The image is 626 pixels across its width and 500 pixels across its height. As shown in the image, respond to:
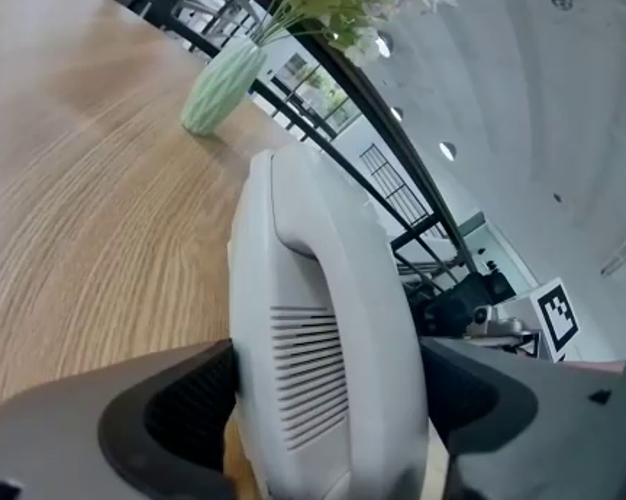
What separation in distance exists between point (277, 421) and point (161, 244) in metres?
0.134

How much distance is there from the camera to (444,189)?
5458 millimetres

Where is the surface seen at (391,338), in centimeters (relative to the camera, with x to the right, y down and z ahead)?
(3.1, 3.6, 8.2)

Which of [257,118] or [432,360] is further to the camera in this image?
[257,118]

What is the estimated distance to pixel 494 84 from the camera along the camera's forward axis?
8.009ft

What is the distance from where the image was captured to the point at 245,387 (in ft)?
0.318

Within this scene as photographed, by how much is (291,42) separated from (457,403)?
622.2cm

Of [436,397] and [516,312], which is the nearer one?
[436,397]

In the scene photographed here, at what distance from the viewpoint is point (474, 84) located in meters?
2.819

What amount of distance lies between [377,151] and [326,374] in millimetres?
7085

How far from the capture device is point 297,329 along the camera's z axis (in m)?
0.098

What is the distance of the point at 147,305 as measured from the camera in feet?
0.378

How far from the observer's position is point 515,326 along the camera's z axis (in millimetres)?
146

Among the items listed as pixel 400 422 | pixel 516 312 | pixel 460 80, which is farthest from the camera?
pixel 460 80

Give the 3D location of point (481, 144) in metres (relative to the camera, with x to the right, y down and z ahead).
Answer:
(3.988, -2.499, 4.001)

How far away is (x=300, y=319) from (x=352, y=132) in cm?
696.5

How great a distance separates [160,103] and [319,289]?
0.977 ft

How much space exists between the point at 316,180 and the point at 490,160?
6.313 meters

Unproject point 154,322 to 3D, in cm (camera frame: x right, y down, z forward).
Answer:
(-9.4, 4.3, 11.3)

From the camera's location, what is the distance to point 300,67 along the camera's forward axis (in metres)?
4.462

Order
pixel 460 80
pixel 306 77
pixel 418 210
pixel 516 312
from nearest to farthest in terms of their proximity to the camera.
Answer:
pixel 516 312
pixel 460 80
pixel 306 77
pixel 418 210

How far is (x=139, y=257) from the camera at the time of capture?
126mm

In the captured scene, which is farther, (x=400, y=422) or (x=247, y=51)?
(x=247, y=51)
